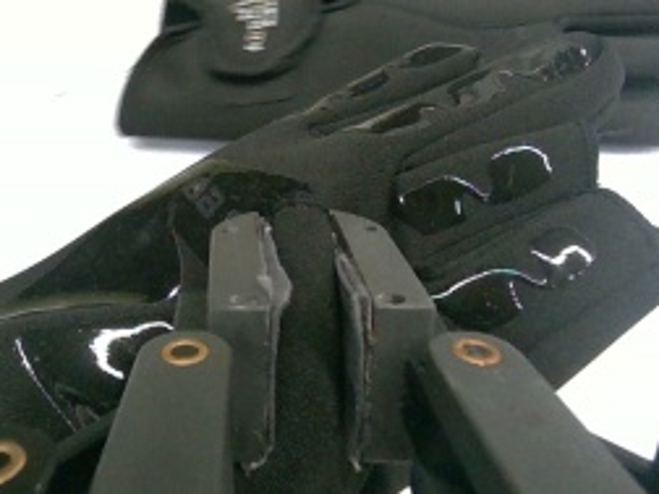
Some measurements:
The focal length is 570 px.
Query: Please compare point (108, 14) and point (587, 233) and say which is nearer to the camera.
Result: point (587, 233)
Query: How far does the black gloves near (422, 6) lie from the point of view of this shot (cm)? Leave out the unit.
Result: 19.9
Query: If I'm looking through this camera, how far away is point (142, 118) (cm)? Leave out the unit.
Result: 18.0
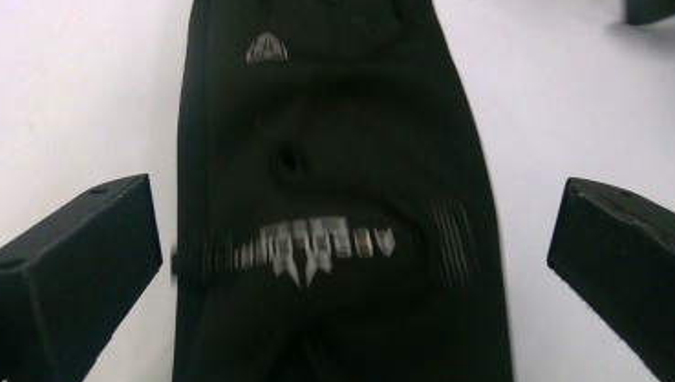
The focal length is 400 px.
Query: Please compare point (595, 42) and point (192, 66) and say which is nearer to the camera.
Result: point (192, 66)
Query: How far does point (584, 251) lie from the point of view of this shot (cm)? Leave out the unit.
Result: 7.4
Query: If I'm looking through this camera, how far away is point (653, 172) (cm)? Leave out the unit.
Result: 18.2
